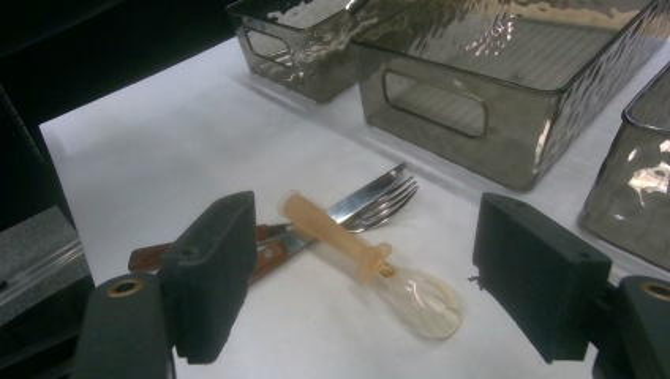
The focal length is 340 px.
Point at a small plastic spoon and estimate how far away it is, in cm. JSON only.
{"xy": [424, 302], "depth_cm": 18.2}
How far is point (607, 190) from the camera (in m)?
0.17
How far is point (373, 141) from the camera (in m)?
0.29
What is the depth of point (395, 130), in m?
0.28
